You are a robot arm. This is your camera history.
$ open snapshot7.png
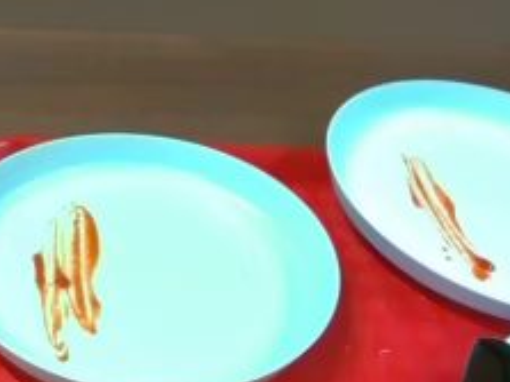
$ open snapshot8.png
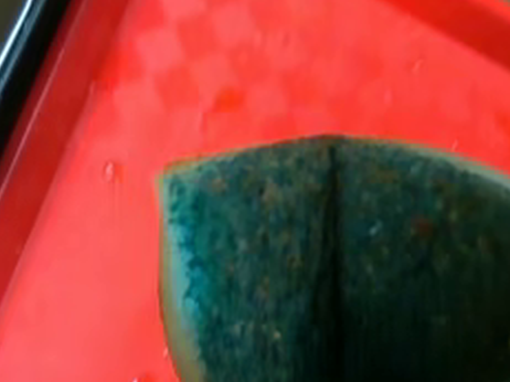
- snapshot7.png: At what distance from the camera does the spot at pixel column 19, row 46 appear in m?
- approximately 0.554 m
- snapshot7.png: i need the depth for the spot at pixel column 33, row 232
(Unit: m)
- approximately 0.370 m
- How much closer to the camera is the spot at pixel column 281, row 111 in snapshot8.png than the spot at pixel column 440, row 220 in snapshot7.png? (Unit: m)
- 0.195 m
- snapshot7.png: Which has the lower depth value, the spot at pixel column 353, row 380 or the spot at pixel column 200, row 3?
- the spot at pixel column 353, row 380
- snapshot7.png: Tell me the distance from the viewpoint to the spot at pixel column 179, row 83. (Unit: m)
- approximately 0.543 m
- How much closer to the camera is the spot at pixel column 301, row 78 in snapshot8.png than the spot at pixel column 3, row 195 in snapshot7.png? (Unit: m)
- 0.142 m
